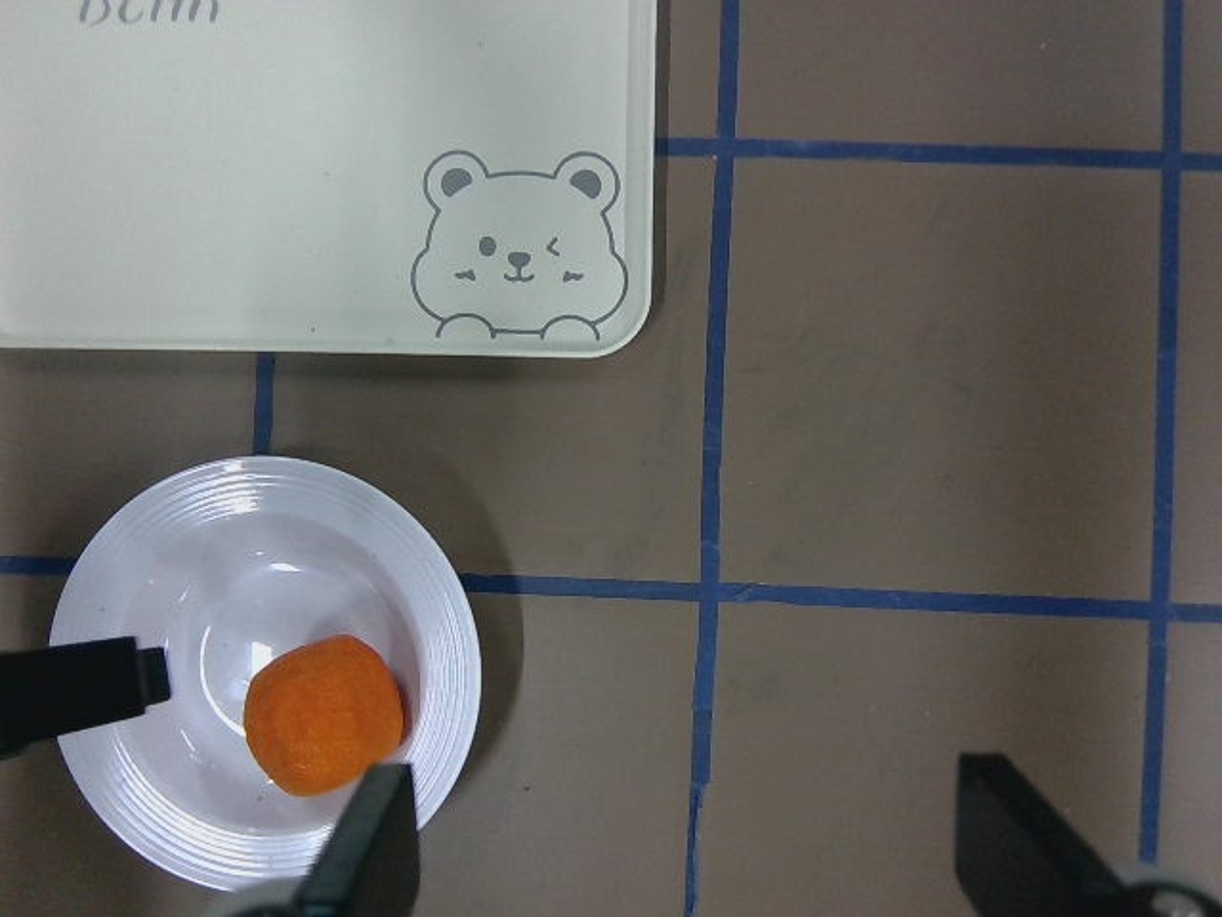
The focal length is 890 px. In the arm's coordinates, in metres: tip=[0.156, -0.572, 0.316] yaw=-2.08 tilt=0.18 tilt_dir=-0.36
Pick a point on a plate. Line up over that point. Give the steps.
Plate: pixel (239, 562)
Where the gripper would land: (657, 607)
Offset right in the picture ≈ -0.220 m
Offset up in the picture ≈ 0.028 m
Picture right, in the arm's axes = (cos(yaw), sin(yaw)) = (cos(-2.08), sin(-2.08)) = (-0.487, -0.873)
Picture up, in the arm's axes = (-sin(yaw), cos(yaw)) = (0.873, -0.487)
Move = offset right × picture right + offset up × picture up = -0.220 × (-0.487, -0.873) + 0.028 × (0.873, -0.487) = (0.132, 0.178) m
New position = tip + move = (0.156, -0.572) + (0.132, 0.178) = (0.288, -0.394) m
Length of the move = √(0.132² + 0.178²) = 0.222 m
Lined up to begin with (within 0.02 m)? 0.222 ≥ 0.02, so no
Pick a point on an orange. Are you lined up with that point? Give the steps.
Orange: pixel (325, 717)
Where the gripper would land: (657, 607)
Offset right in the picture ≈ -0.156 m
Offset up in the picture ≈ -0.042 m
Picture right, in the arm's axes = (cos(yaw), sin(yaw)) = (cos(-2.08), sin(-2.08)) = (-0.487, -0.873)
Picture up, in the arm's axes = (-sin(yaw), cos(yaw)) = (0.873, -0.487)
Move = offset right × picture right + offset up × picture up = -0.156 × (-0.487, -0.873) + (-0.042) × (0.873, -0.487) = (0.039, 0.157) m
New position = tip + move = (0.156, -0.572) + (0.039, 0.157) = (0.195, -0.415) m
Length of the move = √(0.039² + 0.157²) = 0.162 m
Lined up (within 0.02 m)? 0.162 ≥ 0.02, so no
